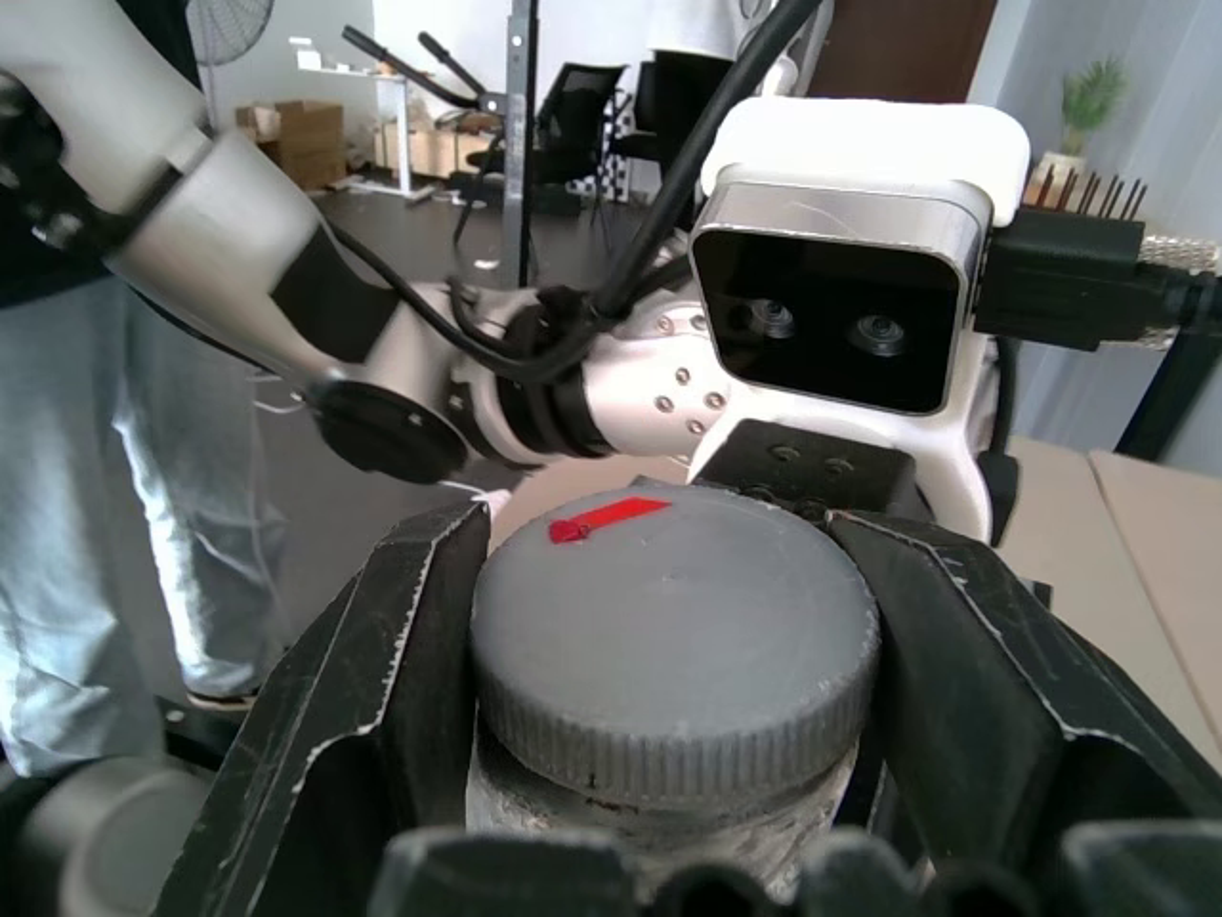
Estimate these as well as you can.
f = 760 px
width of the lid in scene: 0.042 m
